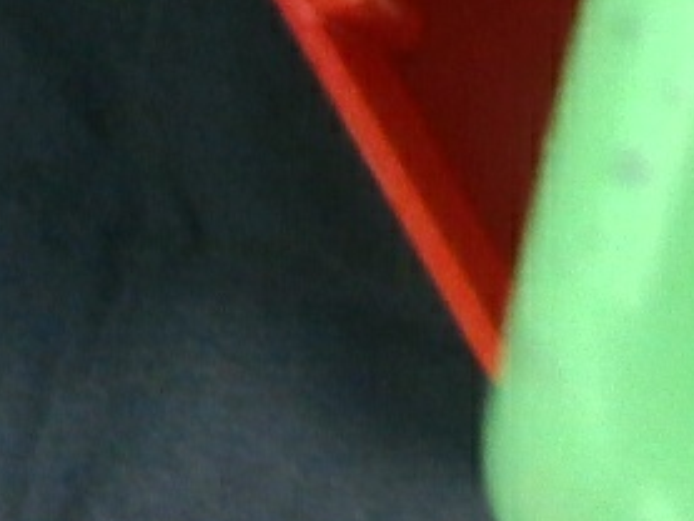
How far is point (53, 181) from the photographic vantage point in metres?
0.273

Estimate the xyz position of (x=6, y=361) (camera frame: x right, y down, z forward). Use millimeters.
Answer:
(-59, 17, 277)

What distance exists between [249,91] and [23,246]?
0.048m

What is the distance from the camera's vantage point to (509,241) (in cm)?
26.2

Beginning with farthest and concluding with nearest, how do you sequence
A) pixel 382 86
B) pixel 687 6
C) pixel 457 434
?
pixel 457 434
pixel 382 86
pixel 687 6

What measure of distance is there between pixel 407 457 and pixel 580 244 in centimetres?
15.5

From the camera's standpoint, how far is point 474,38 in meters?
0.260

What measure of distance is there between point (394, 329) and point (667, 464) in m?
0.152

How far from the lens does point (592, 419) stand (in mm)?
118

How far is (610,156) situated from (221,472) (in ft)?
0.554

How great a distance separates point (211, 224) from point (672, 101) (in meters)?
0.164

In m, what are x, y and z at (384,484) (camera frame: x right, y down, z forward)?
(0.007, 0.039, 0.270)

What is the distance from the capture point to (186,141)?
270mm

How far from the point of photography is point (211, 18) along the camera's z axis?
0.267m

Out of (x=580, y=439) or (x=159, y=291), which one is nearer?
(x=580, y=439)

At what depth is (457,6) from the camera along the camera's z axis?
0.260m

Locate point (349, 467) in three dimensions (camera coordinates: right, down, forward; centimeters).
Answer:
(0.1, 3.6, 27.1)

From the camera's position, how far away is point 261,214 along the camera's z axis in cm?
26.9

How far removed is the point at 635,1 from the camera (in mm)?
116

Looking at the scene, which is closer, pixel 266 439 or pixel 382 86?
pixel 382 86

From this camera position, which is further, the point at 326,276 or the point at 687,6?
the point at 326,276

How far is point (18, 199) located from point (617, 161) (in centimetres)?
17.6

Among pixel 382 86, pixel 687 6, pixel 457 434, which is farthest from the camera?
pixel 457 434
